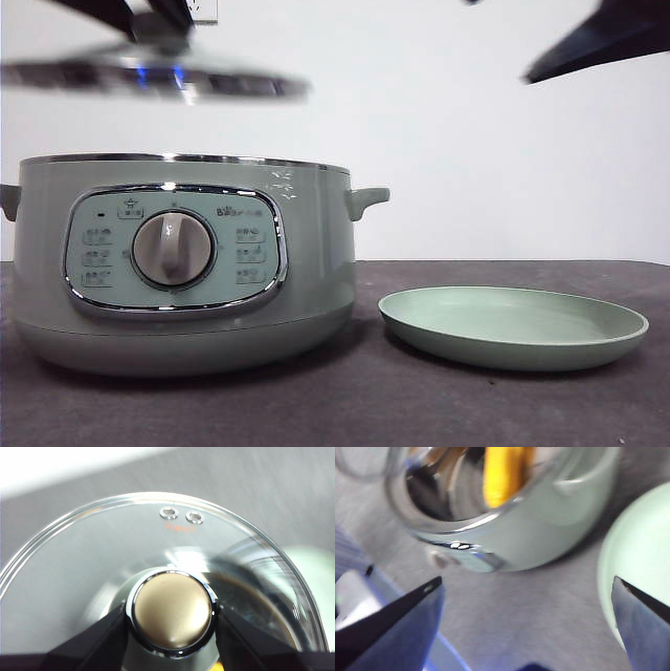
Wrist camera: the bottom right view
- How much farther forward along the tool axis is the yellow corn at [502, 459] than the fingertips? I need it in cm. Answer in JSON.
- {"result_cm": 23.9}
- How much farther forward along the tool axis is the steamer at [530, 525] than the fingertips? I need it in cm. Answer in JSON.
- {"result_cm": 14.0}
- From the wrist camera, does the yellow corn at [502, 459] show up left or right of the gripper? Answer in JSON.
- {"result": "left"}
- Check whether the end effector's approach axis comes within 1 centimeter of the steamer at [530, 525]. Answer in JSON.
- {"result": false}
